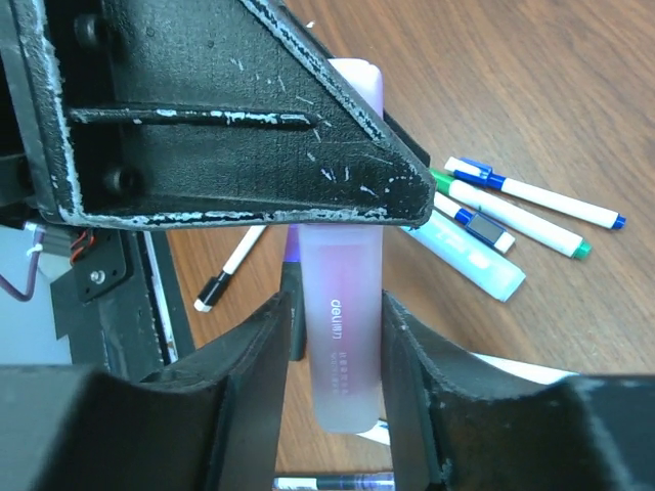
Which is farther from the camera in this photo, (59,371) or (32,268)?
(32,268)

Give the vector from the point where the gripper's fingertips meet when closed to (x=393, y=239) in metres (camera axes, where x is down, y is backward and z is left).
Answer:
(-0.027, -0.145, -0.044)

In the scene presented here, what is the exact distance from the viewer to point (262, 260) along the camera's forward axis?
33.9cm

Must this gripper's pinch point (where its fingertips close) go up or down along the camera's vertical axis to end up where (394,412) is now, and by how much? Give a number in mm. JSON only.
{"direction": "down", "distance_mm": 23}

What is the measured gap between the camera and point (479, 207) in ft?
0.878

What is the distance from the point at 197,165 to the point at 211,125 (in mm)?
10

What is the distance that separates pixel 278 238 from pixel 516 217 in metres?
0.182

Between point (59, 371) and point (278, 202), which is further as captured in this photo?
point (278, 202)

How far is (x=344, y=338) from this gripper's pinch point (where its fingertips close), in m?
0.025

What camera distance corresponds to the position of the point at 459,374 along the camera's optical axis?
0.075 metres

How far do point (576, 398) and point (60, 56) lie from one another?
9.6cm

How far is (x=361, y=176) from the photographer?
0.309 ft

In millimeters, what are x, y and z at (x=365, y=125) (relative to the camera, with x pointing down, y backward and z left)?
(-28, -90, -7)

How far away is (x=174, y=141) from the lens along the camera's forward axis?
0.298ft

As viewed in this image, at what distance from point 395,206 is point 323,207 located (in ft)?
0.056

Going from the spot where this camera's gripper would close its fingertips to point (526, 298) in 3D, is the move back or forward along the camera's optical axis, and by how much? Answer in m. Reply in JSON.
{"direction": "forward", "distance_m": 0.101}

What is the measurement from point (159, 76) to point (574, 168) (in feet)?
0.838

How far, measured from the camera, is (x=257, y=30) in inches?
3.26

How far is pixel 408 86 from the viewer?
1.039ft

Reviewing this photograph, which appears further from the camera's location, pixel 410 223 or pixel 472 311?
pixel 472 311

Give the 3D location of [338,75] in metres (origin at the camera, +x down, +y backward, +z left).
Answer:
(-0.038, -0.087, -0.001)

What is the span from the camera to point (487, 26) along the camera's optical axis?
0.300 m

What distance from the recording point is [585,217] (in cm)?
24.0

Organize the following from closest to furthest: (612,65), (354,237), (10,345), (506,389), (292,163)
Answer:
1. (506,389)
2. (292,163)
3. (354,237)
4. (612,65)
5. (10,345)

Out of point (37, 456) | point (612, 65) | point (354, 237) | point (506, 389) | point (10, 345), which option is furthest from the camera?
point (10, 345)

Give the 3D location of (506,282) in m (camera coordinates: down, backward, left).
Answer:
(0.019, -0.244, -0.104)

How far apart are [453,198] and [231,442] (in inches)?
9.63
